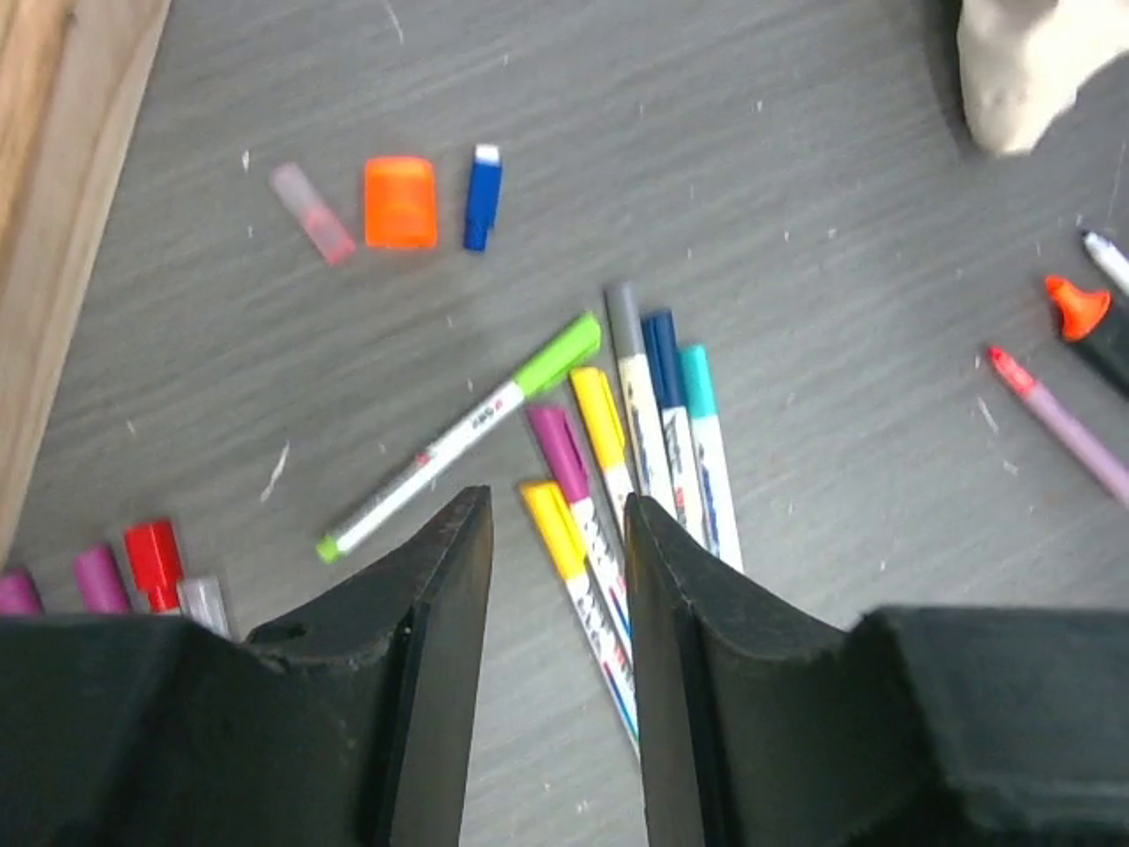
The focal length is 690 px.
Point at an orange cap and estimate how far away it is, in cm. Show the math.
Position in the image: (401, 219)
Edges: (400, 157), (400, 249)
Size in the image = 249 − 157 = 92 px
Real size ≈ 3.4 cm
Distance = focal length × real size / size in the image = 690 × 3.4 / 92 = 25.5 cm
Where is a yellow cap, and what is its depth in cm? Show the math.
Position in the image: (542, 498)
Edges: (536, 483), (579, 574)
Size in the image = √((579 − 536)² + (574 − 483)²) = 101 px
Real size ≈ 4.1 cm
Distance = focal length × real size / size in the image = 690 × 4.1 / 101 = 28.0 cm
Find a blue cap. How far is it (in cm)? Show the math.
Position in the image: (695, 362)
Edges: (692, 347), (704, 416)
Size in the image = √((704 − 692)² + (416 − 347)²) = 70 px
Real size ≈ 2.9 cm
Distance = focal length × real size / size in the image = 690 × 2.9 / 70 = 28.6 cm
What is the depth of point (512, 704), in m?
0.282
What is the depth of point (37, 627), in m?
0.035
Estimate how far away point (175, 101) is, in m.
0.266
